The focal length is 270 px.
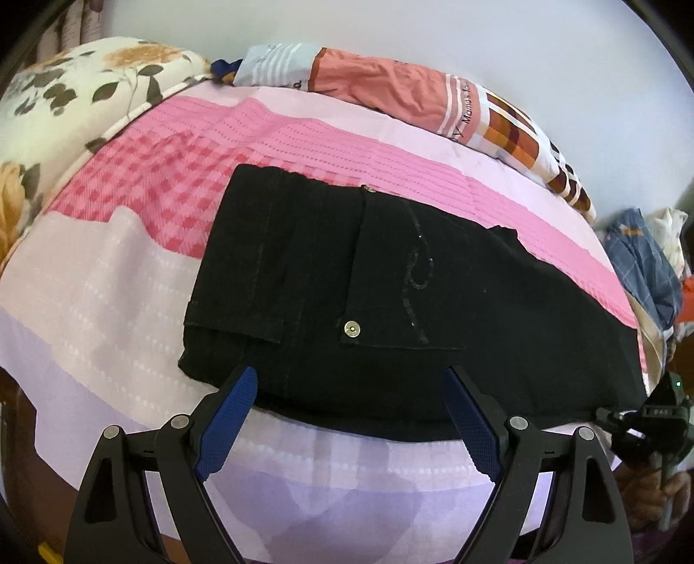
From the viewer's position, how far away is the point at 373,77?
426 millimetres

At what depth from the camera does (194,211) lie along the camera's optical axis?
0.737 feet

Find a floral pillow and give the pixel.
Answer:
[65,96]

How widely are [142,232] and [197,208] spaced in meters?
0.066

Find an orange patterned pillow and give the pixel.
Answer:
(412, 96)

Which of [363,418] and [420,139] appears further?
[420,139]

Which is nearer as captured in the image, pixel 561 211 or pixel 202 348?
pixel 202 348

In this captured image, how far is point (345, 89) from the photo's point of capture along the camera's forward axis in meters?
0.453

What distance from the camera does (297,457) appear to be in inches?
5.50

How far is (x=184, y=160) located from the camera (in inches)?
10.07

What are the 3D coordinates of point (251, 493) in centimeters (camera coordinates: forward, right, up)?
(12.0, -5.7, -11.7)

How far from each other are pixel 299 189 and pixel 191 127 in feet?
0.902

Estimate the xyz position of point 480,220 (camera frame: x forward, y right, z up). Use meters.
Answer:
(0.347, 0.194, 0.111)

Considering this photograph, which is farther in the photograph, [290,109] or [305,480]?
[290,109]

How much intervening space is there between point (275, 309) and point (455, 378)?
103mm

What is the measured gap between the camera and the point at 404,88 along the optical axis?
0.440 m

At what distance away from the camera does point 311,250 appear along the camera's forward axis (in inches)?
6.86

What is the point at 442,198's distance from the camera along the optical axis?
1.132 ft

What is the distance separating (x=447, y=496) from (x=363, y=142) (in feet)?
1.479
